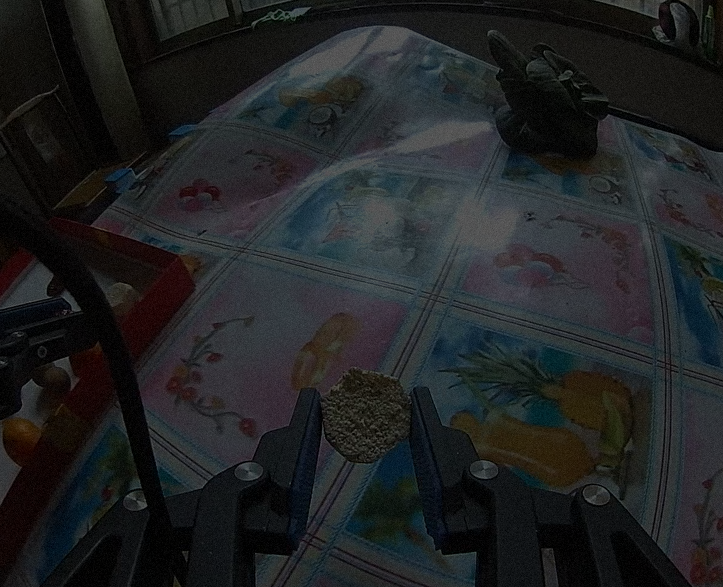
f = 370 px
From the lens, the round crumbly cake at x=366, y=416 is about 11.2 centimetres away.
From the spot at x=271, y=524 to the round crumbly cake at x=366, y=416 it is 5.2 centimetres.
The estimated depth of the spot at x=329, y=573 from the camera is 12.1 centimetres.
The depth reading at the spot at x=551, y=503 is 6.7 centimetres.
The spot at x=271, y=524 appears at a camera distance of 6.5 centimetres.
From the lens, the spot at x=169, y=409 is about 18.5 centimetres away.
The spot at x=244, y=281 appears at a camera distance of 25.0 centimetres.
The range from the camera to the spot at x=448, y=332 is 19.9 centimetres.
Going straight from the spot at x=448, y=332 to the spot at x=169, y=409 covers 16.3 centimetres.
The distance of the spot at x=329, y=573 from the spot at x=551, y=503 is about 10.2 centimetres.
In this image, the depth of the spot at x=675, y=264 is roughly 20.8 centimetres.
